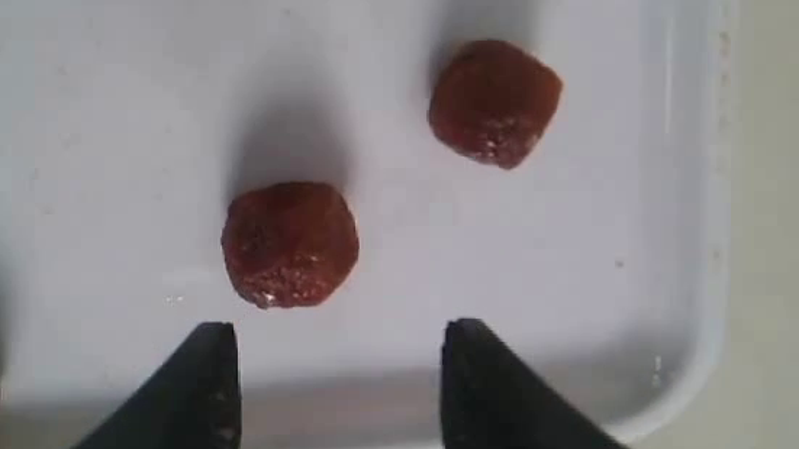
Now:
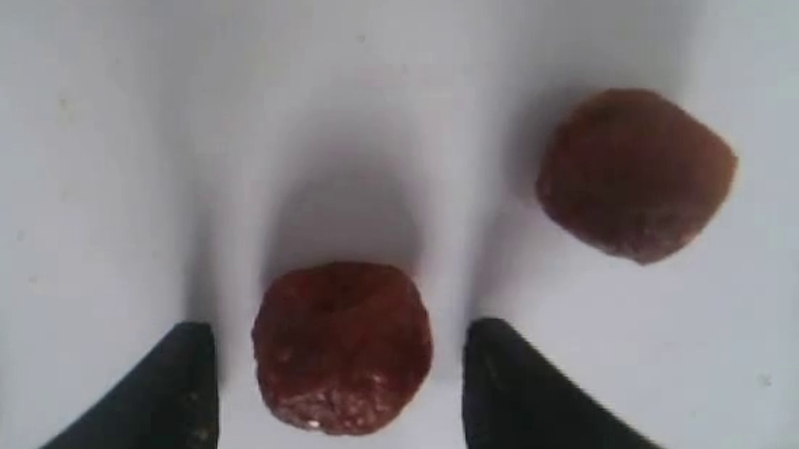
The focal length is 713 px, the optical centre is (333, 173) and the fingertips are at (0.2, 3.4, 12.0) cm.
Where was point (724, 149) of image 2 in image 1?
[551, 77]
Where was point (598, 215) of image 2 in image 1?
[468, 131]
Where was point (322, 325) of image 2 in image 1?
[273, 222]
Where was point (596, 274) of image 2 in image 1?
[471, 180]
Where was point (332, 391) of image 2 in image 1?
[282, 269]
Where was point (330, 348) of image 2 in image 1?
[278, 238]
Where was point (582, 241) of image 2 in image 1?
[459, 153]
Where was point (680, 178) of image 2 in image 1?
[521, 99]
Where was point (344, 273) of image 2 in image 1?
[290, 189]
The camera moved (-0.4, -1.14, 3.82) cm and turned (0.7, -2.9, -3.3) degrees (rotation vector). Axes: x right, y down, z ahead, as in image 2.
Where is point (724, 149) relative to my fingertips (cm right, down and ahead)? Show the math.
Match in image 1: (551, 77)
Lens distortion: small
With the camera's turn undone = (551, 77) rotated by (-0.7, 2.9, 3.3) degrees = (596, 98)
Shift in x = 596 - 724 = -128 px
Pixels from centre = 596 - 333 = 263 px
Depth = (focal length × move right - pixels from centre × move ahead) / shift = (713 × (-0.4) - 263 × 3.82) / (-128) = (-285.2 - 1004.66) / (-128) = -1289.86 / (-128) = 10.1 cm
Right of the camera = (x - centre x) × depth / focal length = (724 - 333) × 10.1 / 713 = 5.5 cm
Down from the camera = (y - centre y) × depth / focal length = (149 - 173) × 10.1 / 713 = -0.3 cm
Offset = (right, down, depth) - fingertips = (5.5, -0.3, 10.1) - (0.2, 3.4, 12.0) = (5.3, -3.7, -1.9) cm
Between the fingers? no
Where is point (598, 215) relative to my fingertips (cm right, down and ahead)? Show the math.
Match in image 1: (468, 131)
Lens distortion: small
With the camera's turn undone = (468, 131) rotated by (-0.7, 2.9, 3.3) degrees = (508, 148)
Shift in x = 508 - 598 = -90 px
Pixels from centre = 508 - 333 = 175 px
Depth = (focal length × move right - pixels from centre × move ahead) / shift = (713 × (-0.4) - 175 × 3.82) / (-90) = (-285.2 - 668.5) / (-90) = -953.7 / (-90) = 10.6 cm
Right of the camera = (x - centre x) × depth / focal length = (598 - 333) × 10.6 / 713 = 3.9 cm
Down from the camera = (y - centre y) × depth / focal length = (215 - 173) × 10.6 / 713 = 0.6 cm
Offset = (right, down, depth) - fingertips = (3.9, 0.6, 10.6) - (0.2, 3.4, 12.0) = (3.7, -2.8, -1.4) cm
Between the fingers? no
